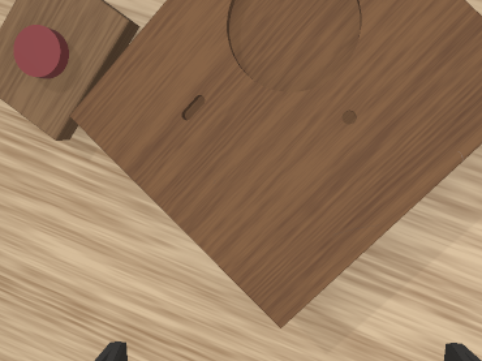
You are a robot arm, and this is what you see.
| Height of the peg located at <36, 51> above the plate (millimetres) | 7mm |
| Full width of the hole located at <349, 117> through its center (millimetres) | 5mm |
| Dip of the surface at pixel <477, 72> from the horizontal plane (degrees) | 0° |
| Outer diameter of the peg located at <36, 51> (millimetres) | 22mm |
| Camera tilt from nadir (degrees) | 11° |
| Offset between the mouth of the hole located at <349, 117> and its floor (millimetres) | 4mm |
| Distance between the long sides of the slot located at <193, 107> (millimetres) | 4mm |
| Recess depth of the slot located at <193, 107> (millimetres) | 5mm |
